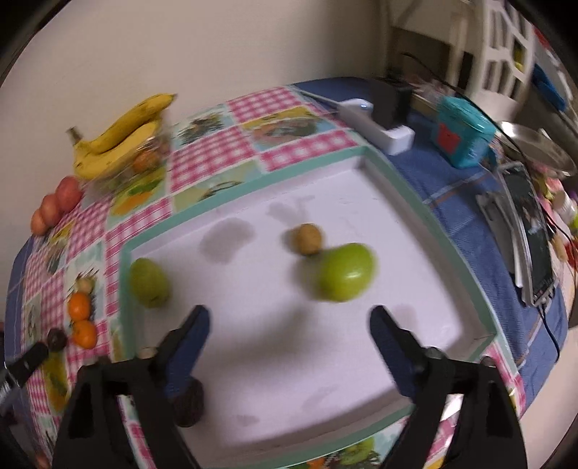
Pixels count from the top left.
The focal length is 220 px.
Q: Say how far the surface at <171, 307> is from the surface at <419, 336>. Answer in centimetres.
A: around 22.2 centimetres
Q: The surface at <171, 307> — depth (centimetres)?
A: around 18.5 centimetres
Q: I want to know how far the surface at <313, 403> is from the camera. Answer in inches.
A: around 5.4 inches
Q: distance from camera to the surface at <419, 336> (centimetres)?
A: around 14.8 centimetres
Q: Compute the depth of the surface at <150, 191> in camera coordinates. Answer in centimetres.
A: around 26.5 centimetres
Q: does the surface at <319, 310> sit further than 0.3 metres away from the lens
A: no
